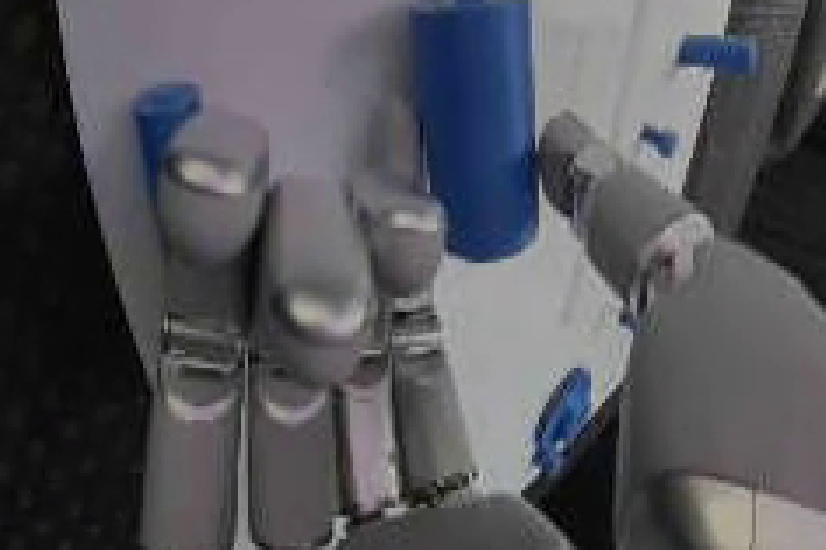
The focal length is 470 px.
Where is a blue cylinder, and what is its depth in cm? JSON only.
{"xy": [481, 113], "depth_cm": 12.3}
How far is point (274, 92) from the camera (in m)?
0.112
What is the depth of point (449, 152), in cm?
12.9
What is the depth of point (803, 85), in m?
1.253
